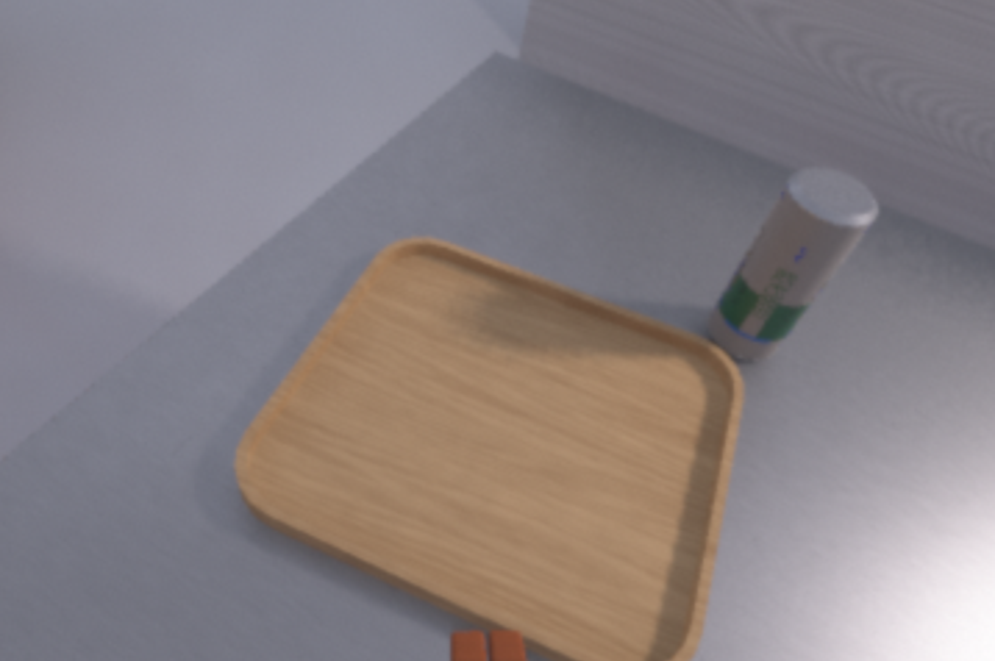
- Which side would I find the can on relative to my fingers, left or right?
- Right.
- How far is the can from the tool's pointing line, up or down, in the wrist camera image? In cm, please. A rough figure will do.
- Should be 8 centimetres up.
- Looking at this frame, how far are the fingertips from the tray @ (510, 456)? In cm, please. A rough figure will do.
- Roughly 26 centimetres.
